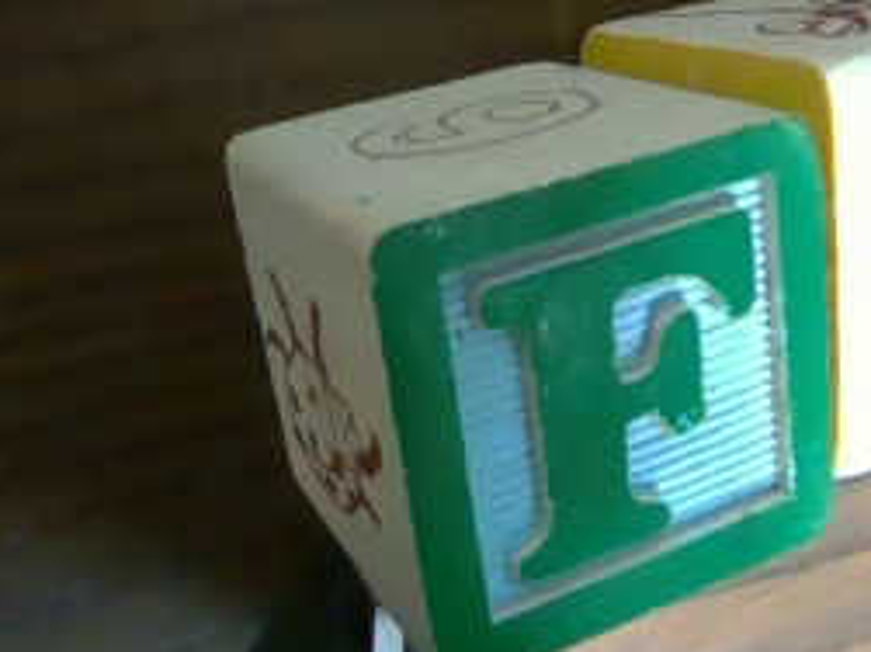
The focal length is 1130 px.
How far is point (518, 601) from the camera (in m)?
0.07
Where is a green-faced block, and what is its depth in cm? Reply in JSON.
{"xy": [539, 227], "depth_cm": 6.4}
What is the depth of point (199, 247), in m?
0.09
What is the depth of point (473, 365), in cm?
6.4
